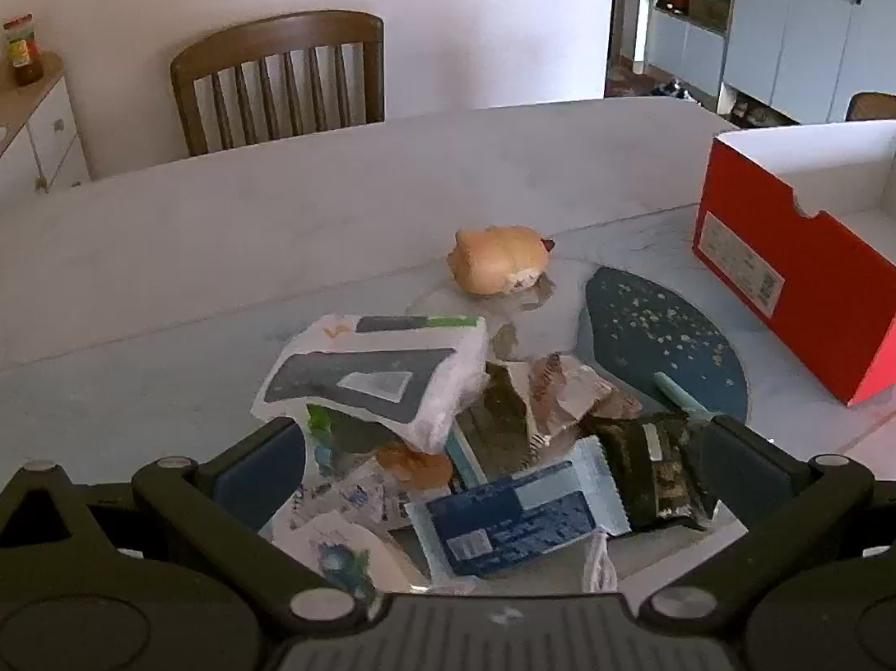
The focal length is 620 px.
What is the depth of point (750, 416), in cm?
36.8
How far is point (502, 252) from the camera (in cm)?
43.7
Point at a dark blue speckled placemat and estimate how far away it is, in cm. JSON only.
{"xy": [663, 340], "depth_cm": 42.7}
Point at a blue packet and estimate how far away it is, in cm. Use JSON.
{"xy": [511, 522], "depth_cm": 27.9}
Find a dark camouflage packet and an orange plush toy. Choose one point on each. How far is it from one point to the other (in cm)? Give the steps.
Dark camouflage packet: at (655, 469), depth: about 29.8 cm
Orange plush toy: at (499, 261), depth: about 43.6 cm
Offset across the image: about 13.6 cm
Depth offset = 43.6 - 29.8 = 13.8 cm
Total distance = sqrt(offset across the image^2 + depth offset^2) = sqrt(13.6^2 + 13.8^2) = 19.4 cm
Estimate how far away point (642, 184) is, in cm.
61.7
